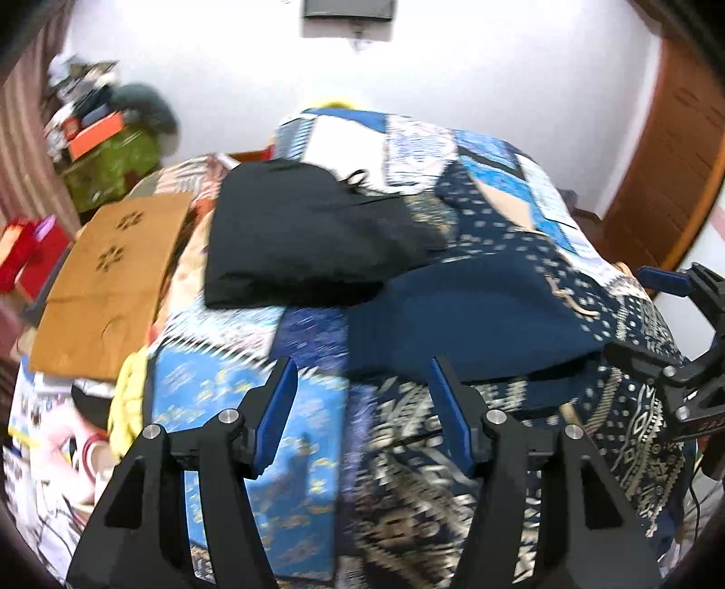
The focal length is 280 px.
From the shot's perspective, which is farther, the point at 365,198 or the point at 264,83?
the point at 264,83

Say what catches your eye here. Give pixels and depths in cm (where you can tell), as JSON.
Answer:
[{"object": "patchwork bedspread", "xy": [521, 176], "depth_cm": 61.6}, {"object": "green-covered stand", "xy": [113, 168]}, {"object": "wooden door", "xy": [670, 172]}, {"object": "orange box", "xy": [95, 133]}, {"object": "folded black garment", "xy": [299, 235], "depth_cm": 26.4}, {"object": "cardboard box", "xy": [109, 281]}]

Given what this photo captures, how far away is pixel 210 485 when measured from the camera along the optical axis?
0.05 meters

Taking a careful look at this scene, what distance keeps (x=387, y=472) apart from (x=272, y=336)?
0.16 metres

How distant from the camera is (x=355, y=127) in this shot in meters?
0.55

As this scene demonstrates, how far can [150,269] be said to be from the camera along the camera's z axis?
0.41 metres

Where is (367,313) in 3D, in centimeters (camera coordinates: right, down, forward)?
(0.5, 2.0, 27.2)

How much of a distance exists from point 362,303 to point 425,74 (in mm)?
1343

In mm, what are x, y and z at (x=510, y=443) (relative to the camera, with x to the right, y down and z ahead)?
(41, 42, 61)

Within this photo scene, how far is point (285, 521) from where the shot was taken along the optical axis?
16.1 centimetres

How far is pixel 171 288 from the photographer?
1.138 ft

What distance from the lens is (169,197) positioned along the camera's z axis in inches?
22.29

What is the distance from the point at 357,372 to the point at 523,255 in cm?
21.8

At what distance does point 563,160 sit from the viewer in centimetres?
135.0

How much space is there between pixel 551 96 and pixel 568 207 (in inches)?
27.25

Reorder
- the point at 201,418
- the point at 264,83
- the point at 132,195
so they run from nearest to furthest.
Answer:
the point at 201,418
the point at 132,195
the point at 264,83

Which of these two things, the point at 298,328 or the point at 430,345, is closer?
the point at 430,345

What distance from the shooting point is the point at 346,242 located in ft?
0.86
